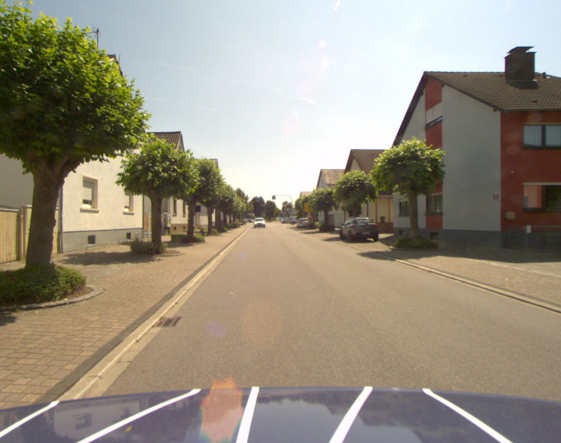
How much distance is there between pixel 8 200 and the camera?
11.6 metres

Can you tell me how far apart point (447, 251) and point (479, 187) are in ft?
13.7

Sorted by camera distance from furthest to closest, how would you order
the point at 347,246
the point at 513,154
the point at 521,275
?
the point at 347,246
the point at 513,154
the point at 521,275

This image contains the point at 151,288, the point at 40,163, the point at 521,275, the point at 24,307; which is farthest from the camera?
the point at 521,275

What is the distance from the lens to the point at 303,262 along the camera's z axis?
11855 mm

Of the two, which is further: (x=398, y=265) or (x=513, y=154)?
(x=513, y=154)

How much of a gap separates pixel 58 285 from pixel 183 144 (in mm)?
27756

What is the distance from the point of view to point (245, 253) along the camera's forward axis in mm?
15712

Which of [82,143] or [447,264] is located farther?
[447,264]

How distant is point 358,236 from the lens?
20951mm

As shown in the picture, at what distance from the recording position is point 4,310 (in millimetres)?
5100

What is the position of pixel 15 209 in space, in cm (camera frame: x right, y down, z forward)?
(-987, -47, 1163)

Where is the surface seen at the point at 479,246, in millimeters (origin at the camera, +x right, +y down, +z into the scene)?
(9526, 1225, 16961)

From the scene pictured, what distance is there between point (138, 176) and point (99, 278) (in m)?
4.55

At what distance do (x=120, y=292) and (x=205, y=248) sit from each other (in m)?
10.2

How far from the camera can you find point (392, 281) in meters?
8.75

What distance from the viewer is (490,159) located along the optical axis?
639 inches

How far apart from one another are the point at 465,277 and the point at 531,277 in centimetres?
165

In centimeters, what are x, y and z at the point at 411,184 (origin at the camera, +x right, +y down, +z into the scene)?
(616, -179, 1645)

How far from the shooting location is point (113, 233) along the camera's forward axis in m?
16.4

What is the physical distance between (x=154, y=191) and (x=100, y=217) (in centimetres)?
426

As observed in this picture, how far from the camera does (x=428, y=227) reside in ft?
71.7
